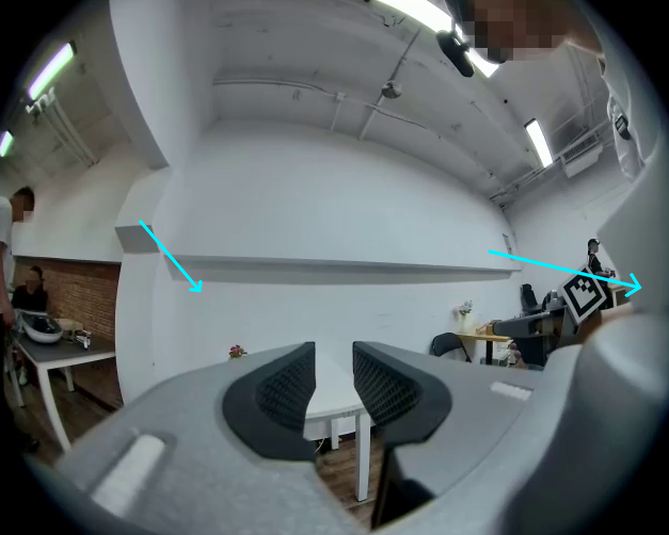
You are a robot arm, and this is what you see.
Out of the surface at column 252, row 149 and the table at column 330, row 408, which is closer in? The table at column 330, row 408
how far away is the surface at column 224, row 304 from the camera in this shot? About 102.9 centimeters
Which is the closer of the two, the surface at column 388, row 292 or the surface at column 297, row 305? The surface at column 297, row 305
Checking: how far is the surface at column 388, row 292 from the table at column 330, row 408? About 110.7 centimeters
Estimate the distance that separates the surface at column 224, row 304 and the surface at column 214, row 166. About 119.5 centimeters
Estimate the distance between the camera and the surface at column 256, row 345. About 102.1 centimeters
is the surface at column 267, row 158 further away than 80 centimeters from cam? Yes
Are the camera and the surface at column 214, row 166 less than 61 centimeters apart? No
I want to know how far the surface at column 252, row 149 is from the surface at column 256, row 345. About 173.1 centimeters
